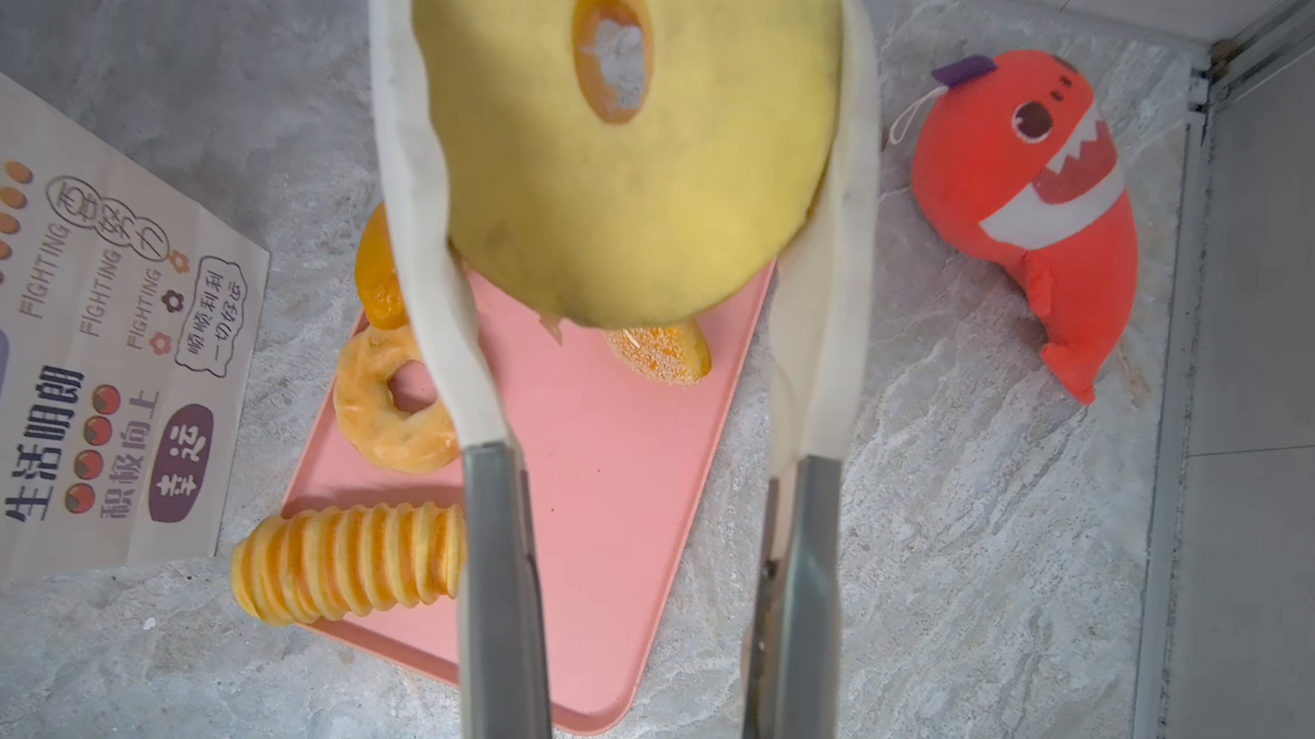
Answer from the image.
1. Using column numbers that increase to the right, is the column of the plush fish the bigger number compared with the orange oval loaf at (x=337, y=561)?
yes
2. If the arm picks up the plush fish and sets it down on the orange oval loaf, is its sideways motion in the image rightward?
no
